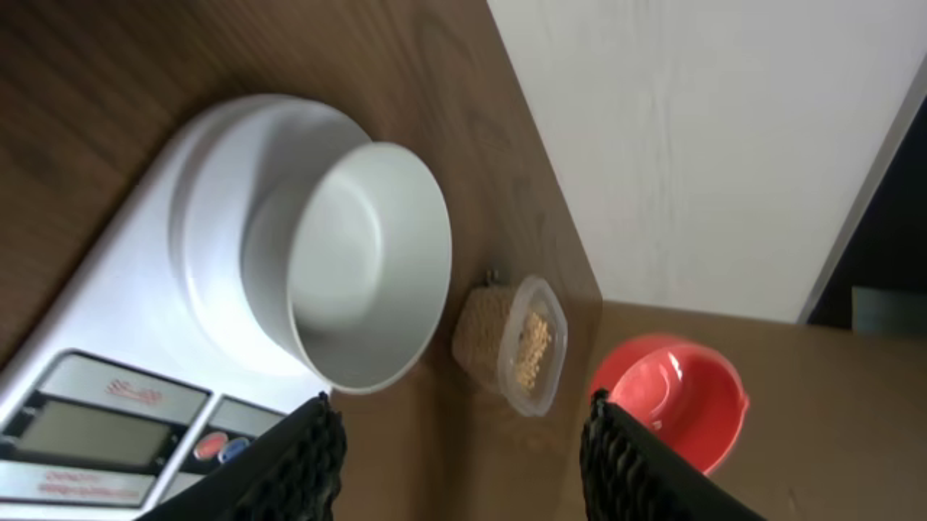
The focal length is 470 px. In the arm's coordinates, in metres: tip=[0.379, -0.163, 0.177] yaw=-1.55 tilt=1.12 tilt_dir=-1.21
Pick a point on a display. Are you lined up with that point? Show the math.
Display: pixel (76, 431)
Where the gripper would land, going straight down: (60, 316)
Gap right in the picture: about 0.001 m
Gap up in the picture: about -0.047 m
Picture right, in the arm's axes = (cos(yaw), sin(yaw)) = (cos(-1.55), sin(-1.55)) = (0.021, -1.000)
Picture up, in the arm's axes = (-sin(yaw), cos(yaw)) = (1.000, 0.021)
Move = gap right * picture right + gap up * picture up = 0.001 * (0.021, -1.000) + (-0.047) * (1.000, 0.021) = (-0.047, -0.002) m
Goal = tip + move = (0.379, -0.163) + (-0.047, -0.002) = (0.332, -0.165) m
Length of the move = sqrt((-0.047)^2 + (-0.002)^2) = 0.047 m
Lined up (within 0.02 m)? 0.047 >= 0.02, so no
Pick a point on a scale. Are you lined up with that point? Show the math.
Scale: pixel (149, 381)
Where the gripper would land, going straight down: (60, 316)
Gap right in the picture: about 0.027 m
Gap up in the picture: about -0.036 m
Picture right, in the arm's axes = (cos(yaw), sin(yaw)) = (cos(-1.55), sin(-1.55)) = (0.021, -1.000)
Picture up, in the arm's axes = (-sin(yaw), cos(yaw)) = (1.000, 0.021)
Move = gap right * picture right + gap up * picture up = 0.027 * (0.021, -1.000) + (-0.036) * (1.000, 0.021) = (-0.035, -0.028) m
Goal = tip + move = (0.379, -0.163) + (-0.035, -0.028) = (0.344, -0.191) m
Length of the move = sqrt((-0.035)^2 + (-0.028)^2) = 0.045 m
Lined up (within 0.02 m)? 0.045 >= 0.02, so no
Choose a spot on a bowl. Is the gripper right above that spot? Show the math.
Bowl: pixel (345, 258)
Where the gripper would land, going straight down: (60, 316)
Gap right in the picture: about 0.124 m
Gap up in the picture: about 0.007 m
Picture right, in the arm's axes = (cos(yaw), sin(yaw)) = (cos(-1.55), sin(-1.55)) = (0.021, -1.000)
Picture up, in the arm's axes = (-sin(yaw), cos(yaw)) = (1.000, 0.021)
Move = gap right * picture right + gap up * picture up = 0.124 * (0.021, -1.000) + 0.007 * (1.000, 0.021) = (0.010, -0.124) m
Goal = tip + move = (0.379, -0.163) + (0.010, -0.124) = (0.389, -0.287) m
Length of the move = sqrt(0.010^2 + (-0.124)^2) = 0.124 m
Lined up (within 0.02 m)? 0.124 >= 0.02, so no
